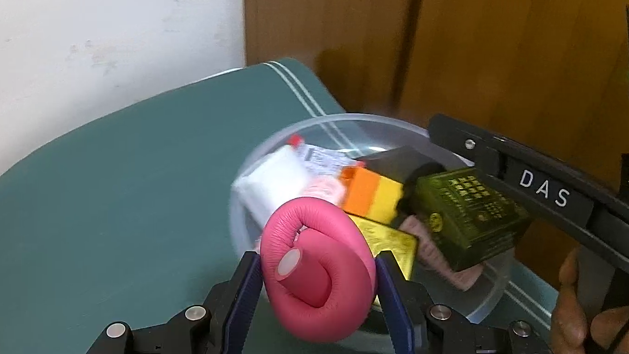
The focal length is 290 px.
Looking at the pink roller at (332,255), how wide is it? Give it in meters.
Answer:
0.044 m
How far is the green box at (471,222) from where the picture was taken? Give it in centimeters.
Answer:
16.1 cm
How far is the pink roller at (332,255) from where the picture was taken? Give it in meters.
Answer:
0.103 m
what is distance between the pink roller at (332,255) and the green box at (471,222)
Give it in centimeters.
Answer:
10.8 cm
